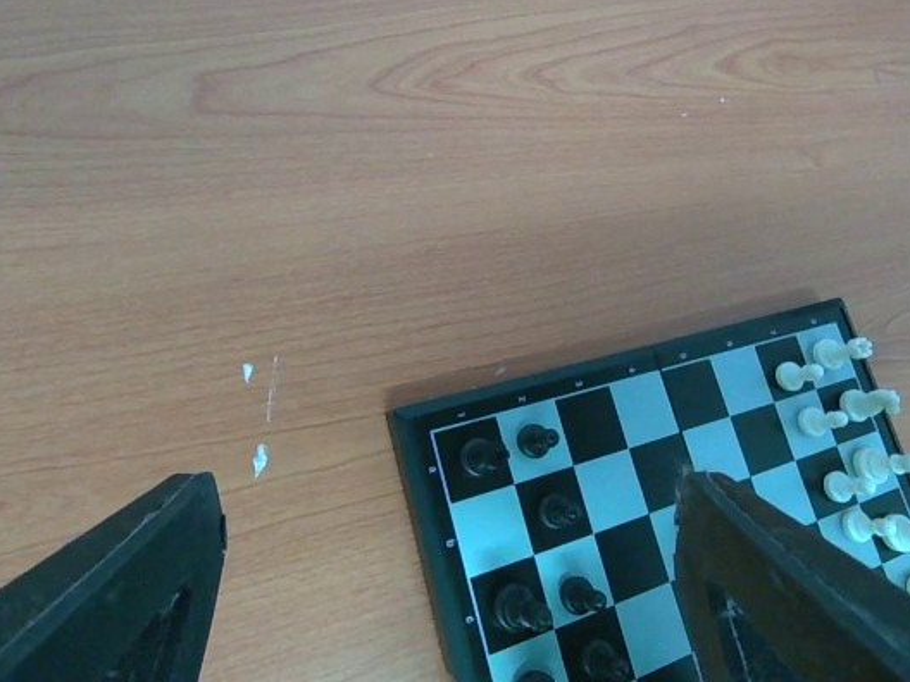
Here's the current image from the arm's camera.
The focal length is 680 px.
Lateral shift needed to align the end effector with the board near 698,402? Use a full sentence. Answer: The lateral move that lines the hand up with the board is 0.129 metres to the right.
relative position of the black pawn near 579,596 wrt fingertips in gripper coords
Use a full sentence. Answer: Relative to the jaws and in their own frame, the black pawn near 579,596 is 0.057 metres to the right, 0.179 metres down and 0.134 metres forward.
Hey, is the corner square near 592,422 within 0.12 metres of your fingertips right now? Answer yes or no. Answer: No
How far ahead of the fingertips, along the approach axis, is the board? Use a full sentence. Answer: Only counting the approach direction, the board is forward of the fingertip plane by 0.217 metres.
